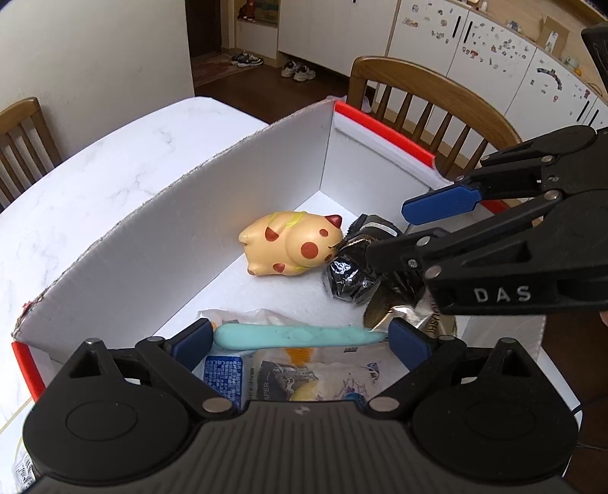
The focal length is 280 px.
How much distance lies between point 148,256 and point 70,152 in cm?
100.7

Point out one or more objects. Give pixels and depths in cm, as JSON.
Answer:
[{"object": "pale blue stick", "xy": [300, 336], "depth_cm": 14.0}]

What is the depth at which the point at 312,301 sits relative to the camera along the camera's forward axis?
0.744 feet

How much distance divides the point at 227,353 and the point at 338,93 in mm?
2172

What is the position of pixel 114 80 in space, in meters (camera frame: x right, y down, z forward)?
(-0.650, -0.601, 0.691)

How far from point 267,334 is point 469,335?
174mm

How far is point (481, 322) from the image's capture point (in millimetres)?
197

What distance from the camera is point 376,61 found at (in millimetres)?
527

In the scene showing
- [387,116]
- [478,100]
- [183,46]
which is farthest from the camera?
[387,116]

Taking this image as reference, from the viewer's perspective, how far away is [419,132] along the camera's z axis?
0.626m

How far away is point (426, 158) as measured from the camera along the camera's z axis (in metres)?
0.181

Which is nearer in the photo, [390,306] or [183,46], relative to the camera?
[390,306]

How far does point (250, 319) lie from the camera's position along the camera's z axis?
0.652ft

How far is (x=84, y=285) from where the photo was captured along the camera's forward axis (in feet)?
0.387

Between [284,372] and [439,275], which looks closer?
[439,275]

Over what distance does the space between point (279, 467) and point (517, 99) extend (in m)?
1.732

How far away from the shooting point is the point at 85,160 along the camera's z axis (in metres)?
0.300

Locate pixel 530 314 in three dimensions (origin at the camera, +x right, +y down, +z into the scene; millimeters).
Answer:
(71, 19, 65)
